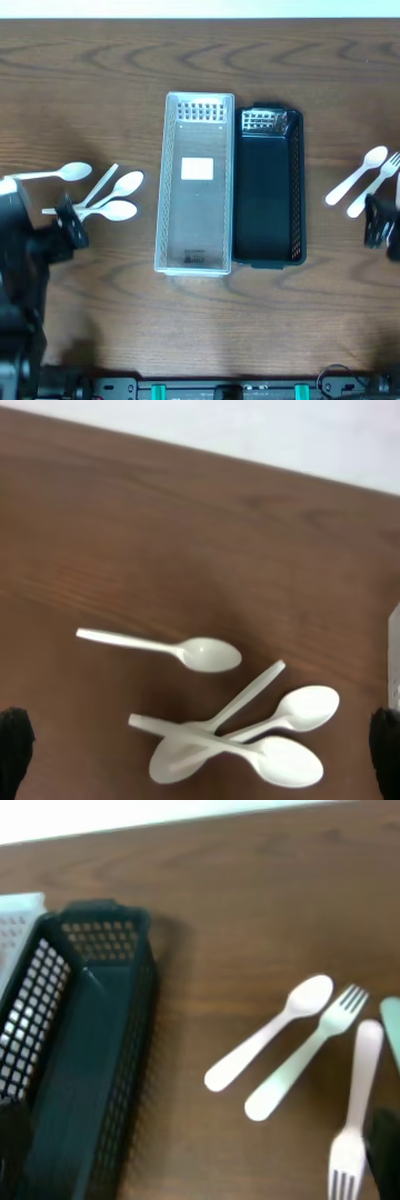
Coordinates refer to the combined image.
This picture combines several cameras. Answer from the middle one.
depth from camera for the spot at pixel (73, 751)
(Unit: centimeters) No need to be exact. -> 30 cm
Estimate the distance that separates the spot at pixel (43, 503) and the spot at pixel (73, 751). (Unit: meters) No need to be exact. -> 0.33 m
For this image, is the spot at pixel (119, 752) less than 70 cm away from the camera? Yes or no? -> yes
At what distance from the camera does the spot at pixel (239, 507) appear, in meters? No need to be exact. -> 0.51 m
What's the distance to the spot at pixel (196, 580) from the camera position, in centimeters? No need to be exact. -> 42 cm
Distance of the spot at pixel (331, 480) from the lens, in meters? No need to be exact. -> 0.57 m
